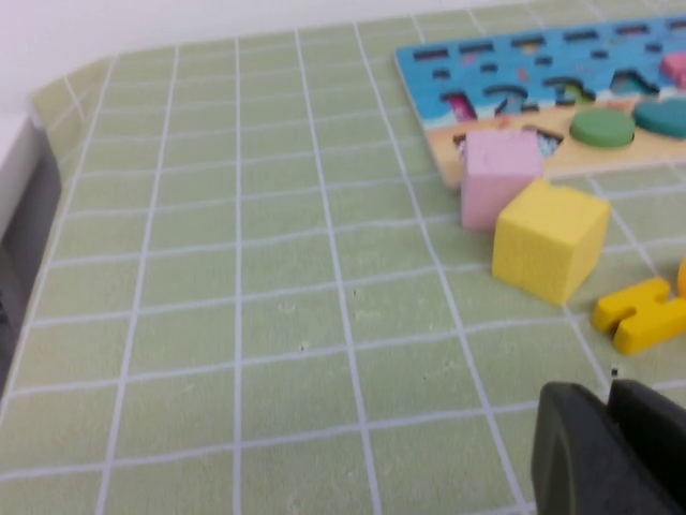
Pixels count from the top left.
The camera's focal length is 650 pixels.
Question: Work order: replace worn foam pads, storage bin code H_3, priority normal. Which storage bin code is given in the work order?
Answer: H_3

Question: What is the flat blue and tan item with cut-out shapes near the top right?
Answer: It looks like a children's puzzle board with cut-out slots for pieces.

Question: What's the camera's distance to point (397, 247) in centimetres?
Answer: about 34 cm

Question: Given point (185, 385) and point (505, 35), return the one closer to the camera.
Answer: point (185, 385)

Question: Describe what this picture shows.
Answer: A pale green surface with a grid of white lines holds a few colourful toy blocks and a puzzle board on the right, with part of a dark gripper at the lower right.

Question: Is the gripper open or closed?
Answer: It looks closed, or nearly so.

